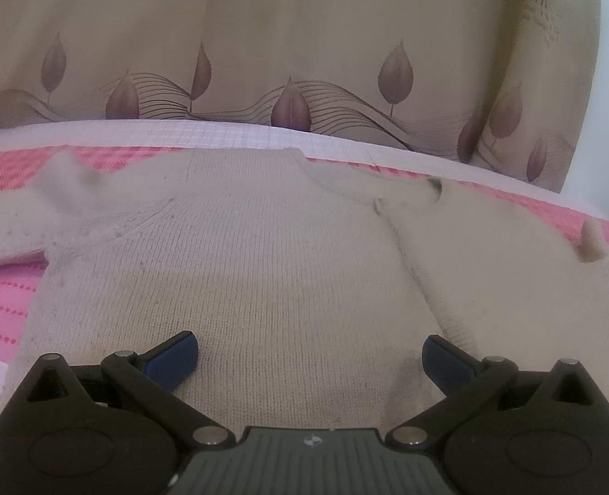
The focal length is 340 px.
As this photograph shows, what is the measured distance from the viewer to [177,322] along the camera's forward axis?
0.498ft

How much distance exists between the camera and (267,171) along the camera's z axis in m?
0.285

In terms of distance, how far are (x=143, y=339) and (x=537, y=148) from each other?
2.080ft

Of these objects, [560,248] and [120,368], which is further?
[560,248]

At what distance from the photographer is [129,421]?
5.8 centimetres

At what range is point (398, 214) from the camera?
0.270 m

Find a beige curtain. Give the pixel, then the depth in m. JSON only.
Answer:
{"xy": [316, 43], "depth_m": 0.386}

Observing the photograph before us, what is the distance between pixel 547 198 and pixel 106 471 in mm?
624

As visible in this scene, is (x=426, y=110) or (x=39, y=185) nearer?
(x=39, y=185)

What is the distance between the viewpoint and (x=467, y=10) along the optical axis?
35.3 cm

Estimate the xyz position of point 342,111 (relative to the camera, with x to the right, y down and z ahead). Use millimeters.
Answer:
(52, -191, 448)

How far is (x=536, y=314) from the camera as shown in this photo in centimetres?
19.6

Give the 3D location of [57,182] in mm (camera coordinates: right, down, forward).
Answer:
(-189, -51, 208)

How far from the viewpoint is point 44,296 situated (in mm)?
143

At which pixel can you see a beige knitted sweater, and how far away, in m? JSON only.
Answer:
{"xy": [270, 271], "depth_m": 0.188}

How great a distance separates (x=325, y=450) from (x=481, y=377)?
0.169ft

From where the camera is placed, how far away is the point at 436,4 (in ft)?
1.153

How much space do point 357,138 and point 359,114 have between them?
3.7 cm
